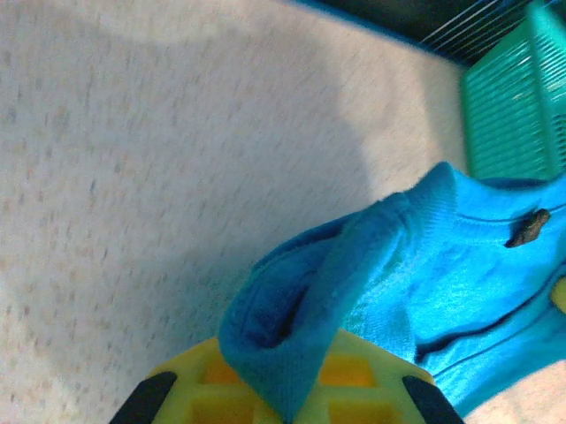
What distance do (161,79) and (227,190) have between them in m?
0.089

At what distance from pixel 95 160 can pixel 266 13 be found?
0.199 meters

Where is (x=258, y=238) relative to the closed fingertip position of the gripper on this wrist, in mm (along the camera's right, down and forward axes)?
(-19, -14, 164)

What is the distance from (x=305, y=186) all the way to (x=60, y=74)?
0.186m

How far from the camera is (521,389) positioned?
431 millimetres

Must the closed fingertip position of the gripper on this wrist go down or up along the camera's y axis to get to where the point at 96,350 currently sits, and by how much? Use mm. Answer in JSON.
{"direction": "down", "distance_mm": 42}

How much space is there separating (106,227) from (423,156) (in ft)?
1.112

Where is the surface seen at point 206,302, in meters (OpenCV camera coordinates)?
(-0.050, 0.060, 0.226)

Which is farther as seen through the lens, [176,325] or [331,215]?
[331,215]

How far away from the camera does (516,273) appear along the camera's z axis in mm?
170

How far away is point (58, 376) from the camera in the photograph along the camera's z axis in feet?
0.577

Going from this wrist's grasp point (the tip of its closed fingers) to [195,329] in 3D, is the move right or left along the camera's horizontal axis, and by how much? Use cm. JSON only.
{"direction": "left", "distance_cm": 5.7}

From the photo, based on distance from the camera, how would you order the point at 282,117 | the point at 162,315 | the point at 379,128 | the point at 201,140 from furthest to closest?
the point at 379,128 > the point at 282,117 > the point at 201,140 > the point at 162,315

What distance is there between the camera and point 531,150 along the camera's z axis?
367 mm

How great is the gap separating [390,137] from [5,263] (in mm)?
340

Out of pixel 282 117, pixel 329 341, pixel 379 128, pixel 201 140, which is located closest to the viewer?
pixel 329 341

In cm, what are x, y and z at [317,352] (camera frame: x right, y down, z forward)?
(0.7, 2.8, 7.0)

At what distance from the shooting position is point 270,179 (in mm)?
272

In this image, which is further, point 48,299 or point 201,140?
point 201,140

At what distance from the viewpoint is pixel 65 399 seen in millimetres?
176

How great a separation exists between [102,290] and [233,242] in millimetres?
87

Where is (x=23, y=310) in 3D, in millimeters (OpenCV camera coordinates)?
(-132, 50, 173)

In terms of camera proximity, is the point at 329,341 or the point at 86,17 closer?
the point at 329,341

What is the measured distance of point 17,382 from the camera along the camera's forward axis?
0.547 feet

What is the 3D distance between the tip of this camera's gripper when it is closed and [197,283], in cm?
14.5

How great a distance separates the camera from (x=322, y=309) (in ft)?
0.234

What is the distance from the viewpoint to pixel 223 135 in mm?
256
